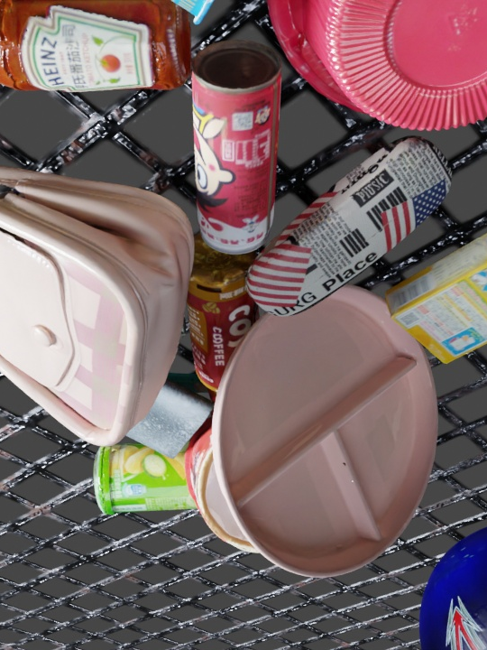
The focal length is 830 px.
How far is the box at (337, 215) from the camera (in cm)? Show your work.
Edge pixels: (255, 304), (442, 154)
True size ≈ 16.7 cm
Apparent size = √((442 − 255)² + (304 − 154)²) = 240 px
Depth = focal length × true size / apparent size = 830 × 16.7 / 240 = 57.8 cm
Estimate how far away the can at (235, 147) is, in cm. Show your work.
Edge pixels: (235, 41), (235, 254)
True size ≈ 13.7 cm
Apparent size = 254 − 41 = 213 px
Depth = focal length × true size / apparent size = 830 × 13.7 / 213 = 53.4 cm
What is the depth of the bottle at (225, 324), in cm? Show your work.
Edge pixels: (213, 249), (213, 395)
True size ≈ 11.7 cm
Apparent size = 395 − 249 = 146 px
Depth = focal length × true size / apparent size = 830 × 11.7 / 146 = 66.5 cm
